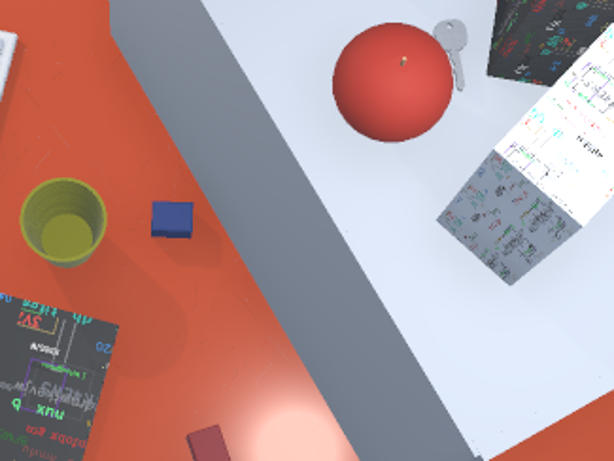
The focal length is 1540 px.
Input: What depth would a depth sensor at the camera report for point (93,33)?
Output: 56.1 inches
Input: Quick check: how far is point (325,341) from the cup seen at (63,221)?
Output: 11.4 inches
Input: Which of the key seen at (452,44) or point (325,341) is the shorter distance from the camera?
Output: the key seen at (452,44)
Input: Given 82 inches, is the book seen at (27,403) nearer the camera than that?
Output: yes
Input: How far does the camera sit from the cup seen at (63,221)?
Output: 54.2 inches
